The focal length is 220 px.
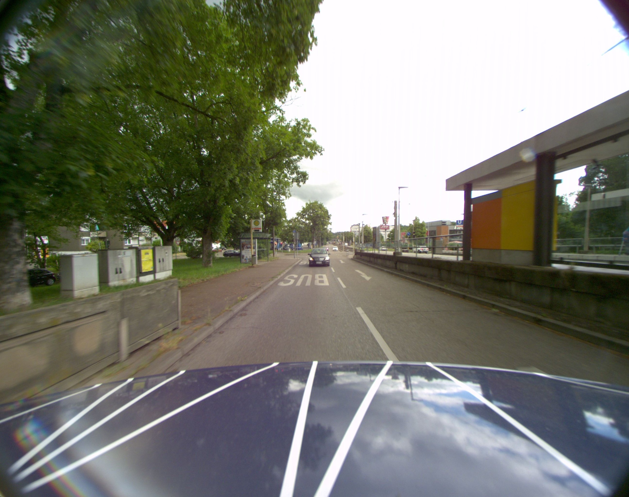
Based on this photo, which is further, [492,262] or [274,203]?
[274,203]

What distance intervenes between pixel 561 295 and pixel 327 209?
66.0 meters

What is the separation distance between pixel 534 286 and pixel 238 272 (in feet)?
43.4

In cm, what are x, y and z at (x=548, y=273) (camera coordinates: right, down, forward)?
(472, 46, 448)

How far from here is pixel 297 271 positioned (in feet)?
52.9

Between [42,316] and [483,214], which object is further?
[483,214]

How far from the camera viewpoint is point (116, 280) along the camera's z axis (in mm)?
7284

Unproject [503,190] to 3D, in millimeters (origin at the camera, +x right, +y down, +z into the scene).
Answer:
(5989, -1938, 7051)

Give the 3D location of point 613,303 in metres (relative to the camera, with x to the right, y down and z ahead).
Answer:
(4.49, 0.79, 3.33)

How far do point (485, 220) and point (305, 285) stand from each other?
714 centimetres

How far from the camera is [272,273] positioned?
13641mm

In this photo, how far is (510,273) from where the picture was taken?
205 inches

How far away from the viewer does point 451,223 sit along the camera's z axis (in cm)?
7045

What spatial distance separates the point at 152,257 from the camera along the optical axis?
355 inches

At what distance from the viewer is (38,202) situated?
13.8 feet

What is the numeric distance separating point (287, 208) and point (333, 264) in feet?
31.9

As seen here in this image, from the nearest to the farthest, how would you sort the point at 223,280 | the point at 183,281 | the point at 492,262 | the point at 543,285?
the point at 543,285, the point at 492,262, the point at 183,281, the point at 223,280

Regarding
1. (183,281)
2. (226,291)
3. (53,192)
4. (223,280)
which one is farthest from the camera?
(223,280)

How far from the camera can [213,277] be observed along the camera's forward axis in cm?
1075

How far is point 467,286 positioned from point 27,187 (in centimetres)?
1023

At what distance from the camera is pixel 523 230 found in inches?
200

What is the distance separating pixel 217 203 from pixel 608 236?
2392 inches

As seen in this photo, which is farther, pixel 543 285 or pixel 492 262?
pixel 492 262
